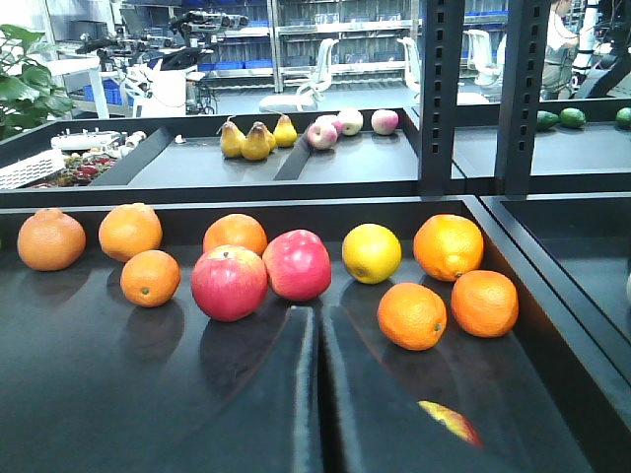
Query: camera to the spot at pixel (x=44, y=90) distance pls
(Unit: feet)
Result: about 7.4 ft
Query: camera to the spot at pixel (x=20, y=447) distance pls
(Unit: feet)
Result: about 1.4 ft
Query: camera to the spot at pixel (x=88, y=222) distance pls
(Unit: feet)
Result: about 2.7 ft
